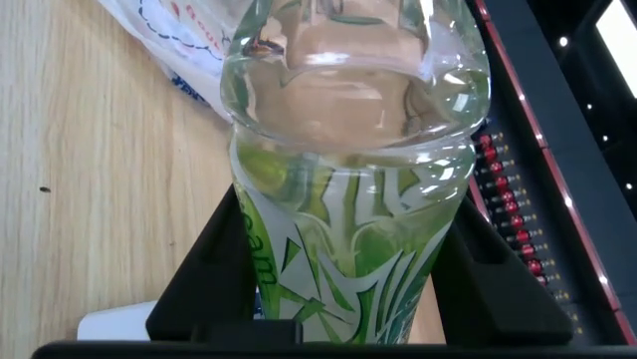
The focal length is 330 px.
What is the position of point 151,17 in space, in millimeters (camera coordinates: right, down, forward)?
(-127, -124, 254)

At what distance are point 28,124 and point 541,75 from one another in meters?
2.79

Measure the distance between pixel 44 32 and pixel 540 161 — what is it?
2417mm

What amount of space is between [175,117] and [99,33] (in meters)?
0.08

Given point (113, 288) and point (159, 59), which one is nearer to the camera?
point (113, 288)

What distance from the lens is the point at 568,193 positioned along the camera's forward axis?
1.93m

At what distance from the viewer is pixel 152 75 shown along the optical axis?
0.27 m

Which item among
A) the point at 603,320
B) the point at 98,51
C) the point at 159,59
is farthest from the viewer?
the point at 603,320

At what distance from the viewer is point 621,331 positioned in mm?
1697

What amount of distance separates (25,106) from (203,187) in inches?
5.20

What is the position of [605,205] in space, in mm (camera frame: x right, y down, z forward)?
(1787, 174, 1999)

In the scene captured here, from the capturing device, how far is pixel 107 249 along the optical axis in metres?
0.19

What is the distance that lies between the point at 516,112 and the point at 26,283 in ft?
8.32

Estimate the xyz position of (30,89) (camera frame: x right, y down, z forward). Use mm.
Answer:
(-157, -49, 181)

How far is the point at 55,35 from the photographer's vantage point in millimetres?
205

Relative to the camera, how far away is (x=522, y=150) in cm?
210.3

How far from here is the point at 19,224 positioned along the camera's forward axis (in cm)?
15.7

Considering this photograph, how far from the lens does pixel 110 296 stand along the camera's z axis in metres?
0.18

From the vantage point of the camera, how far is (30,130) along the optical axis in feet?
0.57

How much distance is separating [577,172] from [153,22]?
2.56 m

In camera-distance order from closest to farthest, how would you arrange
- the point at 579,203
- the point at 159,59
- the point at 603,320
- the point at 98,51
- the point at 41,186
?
the point at 41,186 → the point at 98,51 → the point at 159,59 → the point at 603,320 → the point at 579,203

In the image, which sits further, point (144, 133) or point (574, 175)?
point (574, 175)

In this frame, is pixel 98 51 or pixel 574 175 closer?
pixel 98 51
